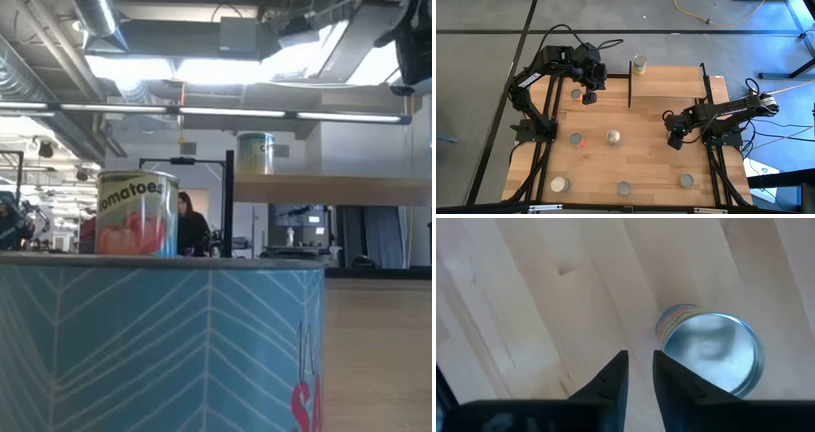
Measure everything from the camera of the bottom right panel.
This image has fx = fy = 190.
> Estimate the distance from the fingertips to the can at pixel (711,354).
approximately 4.9 centimeters
